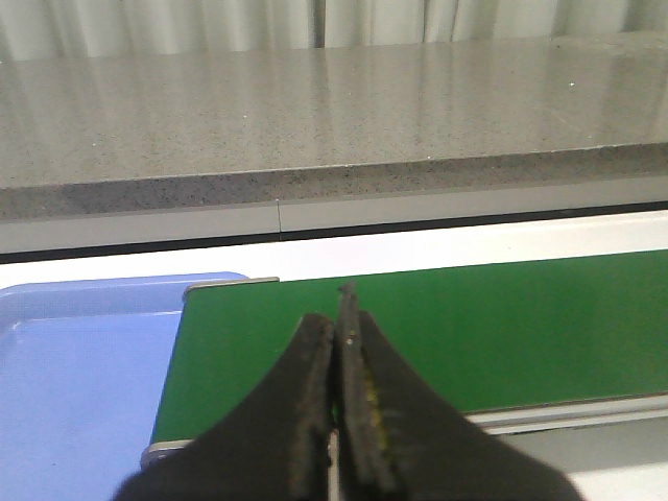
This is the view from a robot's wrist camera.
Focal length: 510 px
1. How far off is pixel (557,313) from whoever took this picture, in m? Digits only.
0.391
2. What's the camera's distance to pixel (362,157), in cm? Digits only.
59.0
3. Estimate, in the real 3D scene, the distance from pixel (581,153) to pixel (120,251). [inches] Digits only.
21.4
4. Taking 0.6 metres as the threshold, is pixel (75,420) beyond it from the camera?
No.
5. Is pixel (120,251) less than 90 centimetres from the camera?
Yes.
